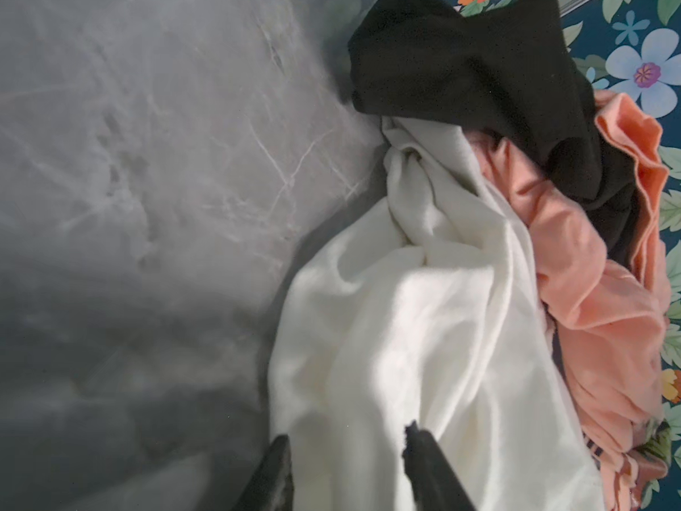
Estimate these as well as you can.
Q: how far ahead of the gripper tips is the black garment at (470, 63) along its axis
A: 11.0 cm.
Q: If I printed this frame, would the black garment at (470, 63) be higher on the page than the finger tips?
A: Yes.
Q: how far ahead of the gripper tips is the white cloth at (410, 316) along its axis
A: 3.6 cm.
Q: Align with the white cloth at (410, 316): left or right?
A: Right.
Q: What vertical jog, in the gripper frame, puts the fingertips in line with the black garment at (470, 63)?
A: Up: 7.7 cm.
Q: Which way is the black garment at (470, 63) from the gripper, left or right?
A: Right.
